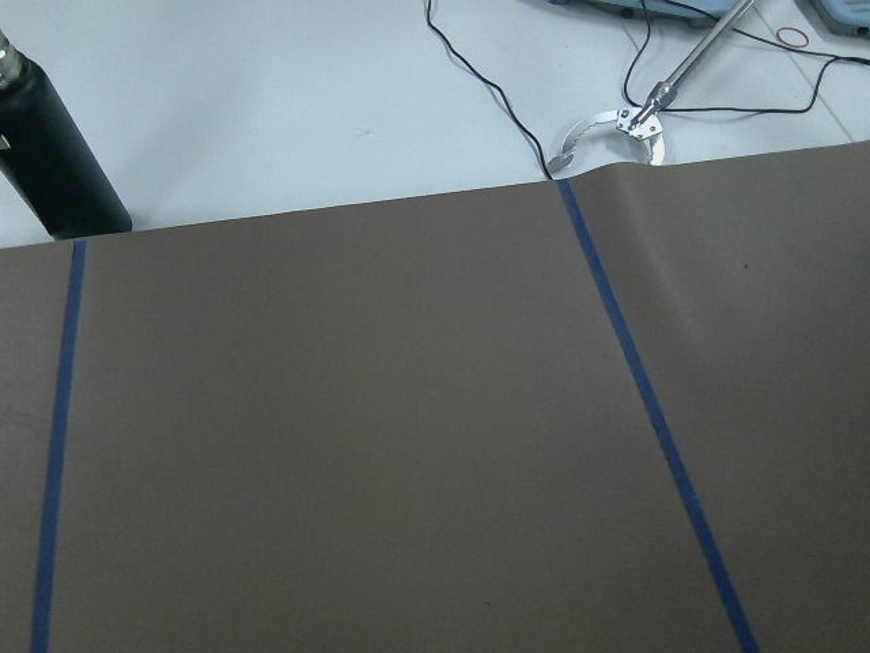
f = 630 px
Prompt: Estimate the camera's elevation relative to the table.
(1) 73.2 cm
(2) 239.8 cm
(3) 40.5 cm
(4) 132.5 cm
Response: 3

